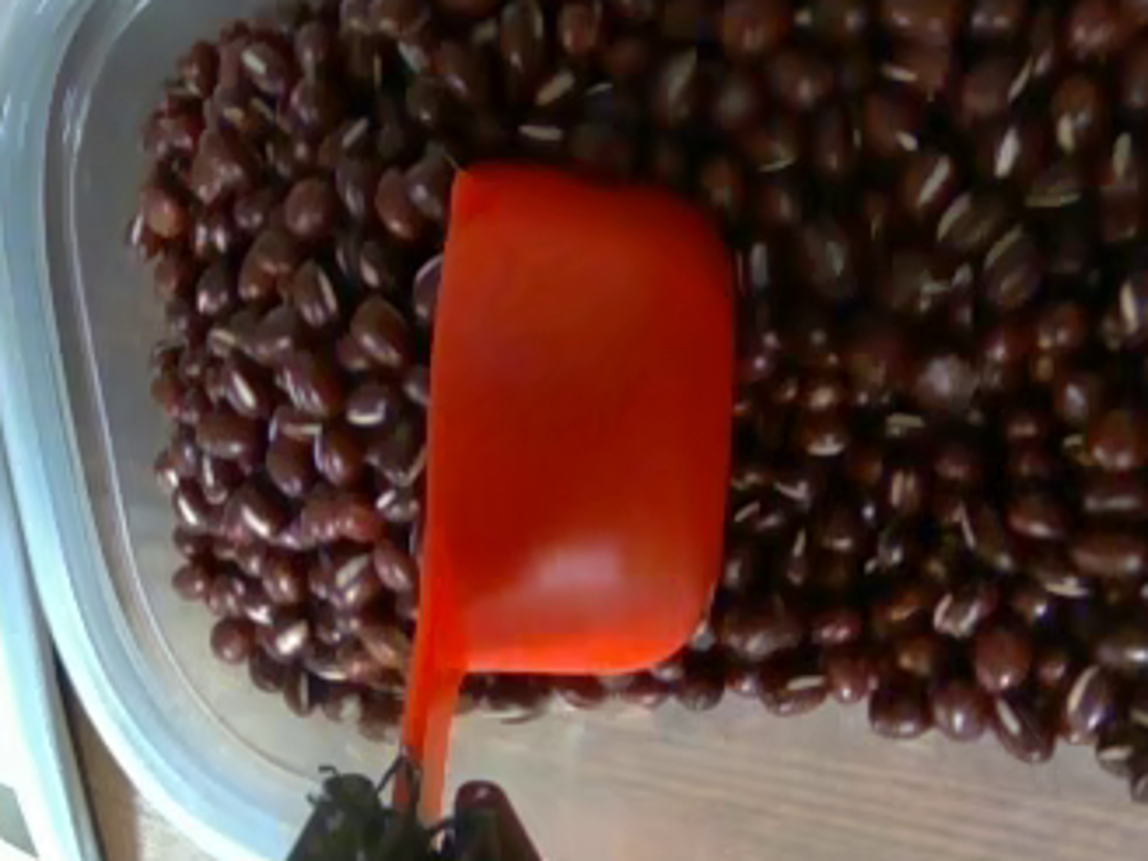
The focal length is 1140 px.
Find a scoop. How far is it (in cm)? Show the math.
Location: (579, 355)
Opposite edges: (429, 488), (725, 509)
Apparent span = √((725 − 429)² + (509 − 488)²) = 297 px
Physical span ≈ 2.8 cm
Distance = focal length × physical span ÷ apparent span = 1140 × 2.8 ÷ 297 = 10.7 cm
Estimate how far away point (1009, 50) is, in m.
0.096
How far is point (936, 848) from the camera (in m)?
0.160
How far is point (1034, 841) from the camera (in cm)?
15.0
